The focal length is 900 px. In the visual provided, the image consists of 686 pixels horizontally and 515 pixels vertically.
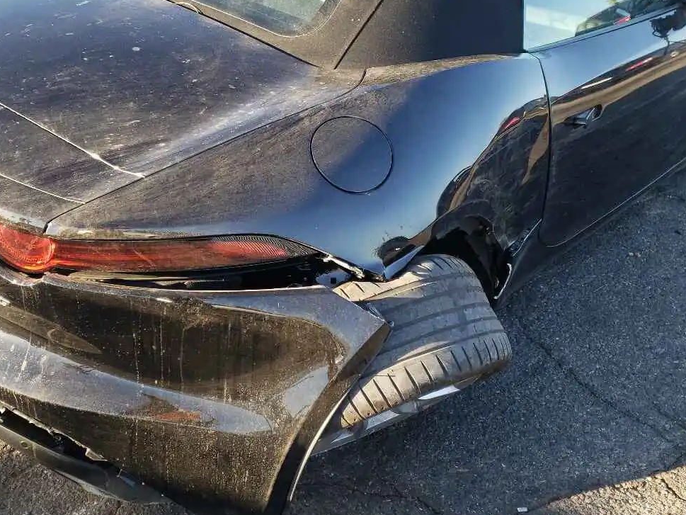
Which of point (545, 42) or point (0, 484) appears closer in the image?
point (0, 484)

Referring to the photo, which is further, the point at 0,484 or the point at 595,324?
the point at 595,324

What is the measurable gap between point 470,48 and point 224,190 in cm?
105

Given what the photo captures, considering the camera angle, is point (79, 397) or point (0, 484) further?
point (0, 484)

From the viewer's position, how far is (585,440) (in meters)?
2.88

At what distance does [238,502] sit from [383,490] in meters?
0.64

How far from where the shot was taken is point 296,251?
2026 millimetres

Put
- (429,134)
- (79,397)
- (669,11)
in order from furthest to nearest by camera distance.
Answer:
(669,11)
(429,134)
(79,397)

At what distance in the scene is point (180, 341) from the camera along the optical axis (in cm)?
194

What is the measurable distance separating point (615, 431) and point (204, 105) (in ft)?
5.49

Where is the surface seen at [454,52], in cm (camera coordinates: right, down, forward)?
(33, -60, 265)

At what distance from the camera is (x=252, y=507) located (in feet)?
6.81

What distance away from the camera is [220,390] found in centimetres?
200

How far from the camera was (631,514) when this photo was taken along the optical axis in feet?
8.65

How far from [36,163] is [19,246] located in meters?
0.20

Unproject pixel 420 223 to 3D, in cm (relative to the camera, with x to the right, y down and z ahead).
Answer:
(20, -9, 231)

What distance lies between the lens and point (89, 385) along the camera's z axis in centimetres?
199

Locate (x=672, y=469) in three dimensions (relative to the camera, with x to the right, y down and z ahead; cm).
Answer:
(100, 64, 281)

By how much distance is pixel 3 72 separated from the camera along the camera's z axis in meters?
2.29

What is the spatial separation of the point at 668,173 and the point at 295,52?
213 centimetres

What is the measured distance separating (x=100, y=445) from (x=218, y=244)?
0.55 m

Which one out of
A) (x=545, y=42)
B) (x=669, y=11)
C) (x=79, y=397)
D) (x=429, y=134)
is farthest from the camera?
(x=669, y=11)

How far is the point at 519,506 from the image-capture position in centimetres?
259
